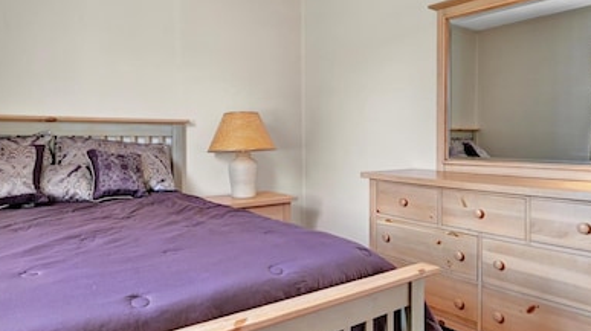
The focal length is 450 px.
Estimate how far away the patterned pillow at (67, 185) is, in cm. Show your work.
Opposite edges: (40, 182), (94, 182)
Physical size ≈ 28.8 cm
Size in the image = 94 - 40 = 54 px
Depth = focal length × physical size / size in the image = 450 × 28.8 / 54 = 240.0 cm
